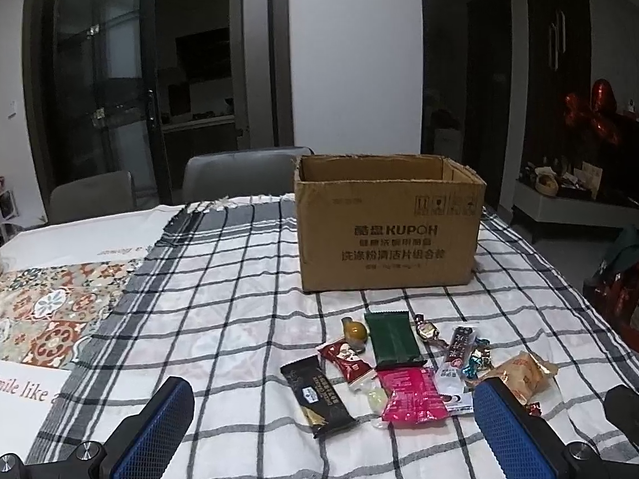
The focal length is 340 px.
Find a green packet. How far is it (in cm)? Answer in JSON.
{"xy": [393, 339], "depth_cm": 35.5}
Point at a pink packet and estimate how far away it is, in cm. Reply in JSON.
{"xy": [412, 397], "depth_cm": 27.1}
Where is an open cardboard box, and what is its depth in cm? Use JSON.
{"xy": [387, 239], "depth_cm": 40.8}
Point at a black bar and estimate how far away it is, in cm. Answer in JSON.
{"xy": [318, 397], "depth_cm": 29.4}
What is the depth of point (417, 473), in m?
0.23
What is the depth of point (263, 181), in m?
0.85
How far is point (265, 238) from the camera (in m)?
0.60
